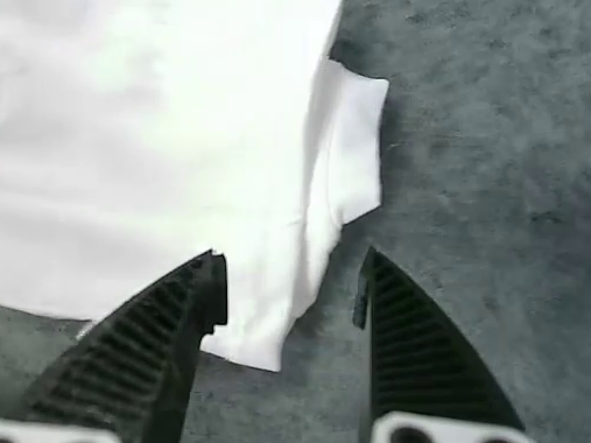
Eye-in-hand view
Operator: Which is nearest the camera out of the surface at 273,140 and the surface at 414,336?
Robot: The surface at 414,336.
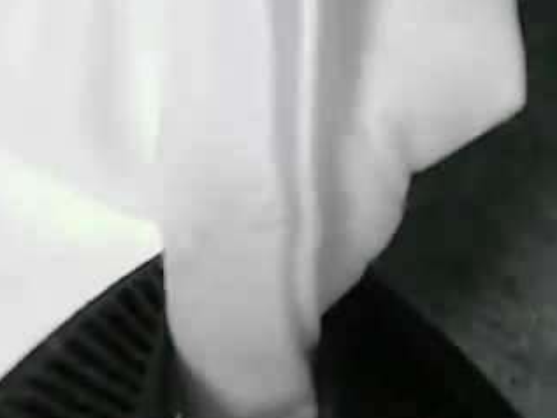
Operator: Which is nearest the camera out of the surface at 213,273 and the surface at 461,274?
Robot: The surface at 213,273.
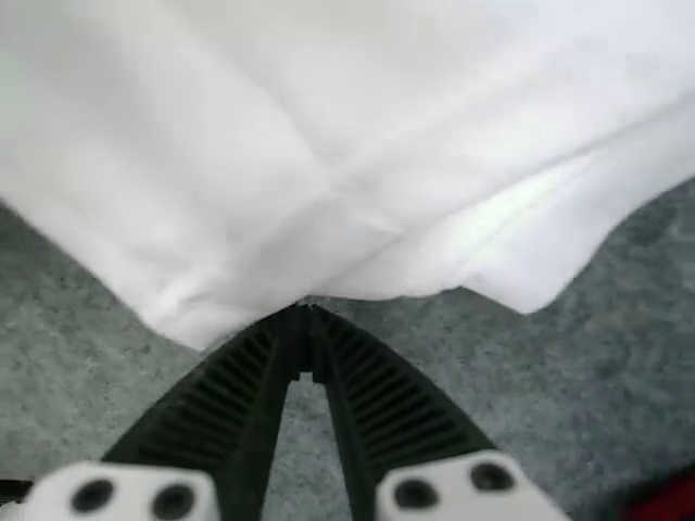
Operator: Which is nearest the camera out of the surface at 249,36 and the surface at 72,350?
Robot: The surface at 249,36.
